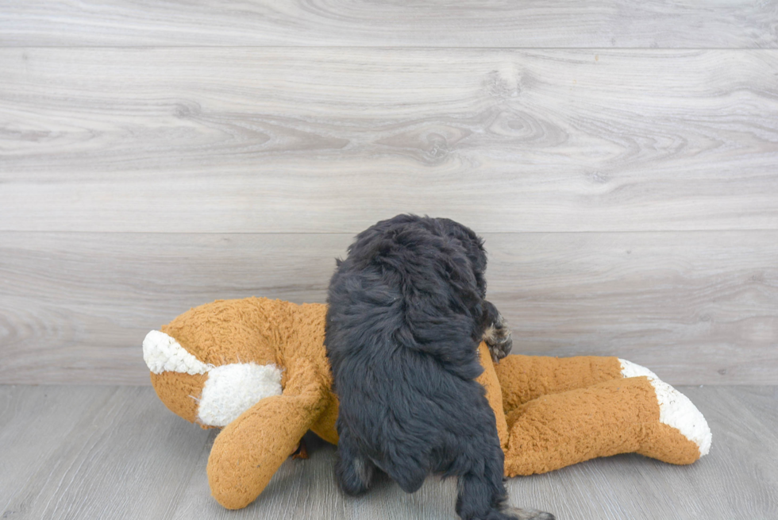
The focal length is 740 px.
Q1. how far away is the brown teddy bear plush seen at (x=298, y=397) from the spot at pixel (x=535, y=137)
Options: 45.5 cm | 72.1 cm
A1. 45.5 cm

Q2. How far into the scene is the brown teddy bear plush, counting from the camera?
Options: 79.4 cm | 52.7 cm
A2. 79.4 cm

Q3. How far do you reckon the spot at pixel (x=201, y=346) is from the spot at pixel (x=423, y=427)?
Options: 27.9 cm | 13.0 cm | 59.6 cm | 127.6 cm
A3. 27.9 cm

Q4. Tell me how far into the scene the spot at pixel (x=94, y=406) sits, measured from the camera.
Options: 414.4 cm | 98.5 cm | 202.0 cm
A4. 98.5 cm

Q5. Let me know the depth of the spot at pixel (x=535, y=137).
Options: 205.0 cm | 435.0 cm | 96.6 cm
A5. 96.6 cm

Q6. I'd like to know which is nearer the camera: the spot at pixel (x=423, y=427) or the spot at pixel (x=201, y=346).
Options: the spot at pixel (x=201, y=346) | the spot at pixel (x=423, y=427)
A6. the spot at pixel (x=423, y=427)

